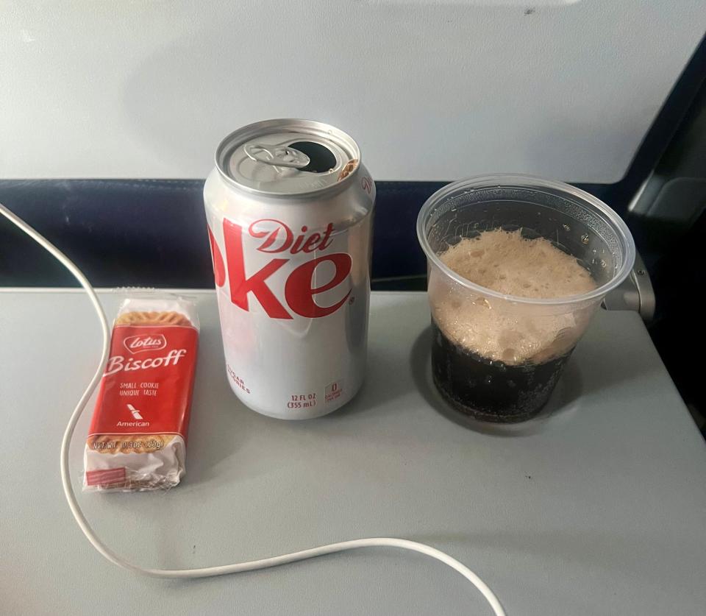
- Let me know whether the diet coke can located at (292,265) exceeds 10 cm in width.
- No.
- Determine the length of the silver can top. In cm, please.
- Approximately 5.4 cm.
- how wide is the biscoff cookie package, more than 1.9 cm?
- Yes.
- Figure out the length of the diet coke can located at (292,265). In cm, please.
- Approximately 11.3 cm.
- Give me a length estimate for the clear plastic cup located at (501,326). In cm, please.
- Approximately 10.6 cm.
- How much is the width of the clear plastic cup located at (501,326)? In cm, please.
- Approximately 7.4 cm.
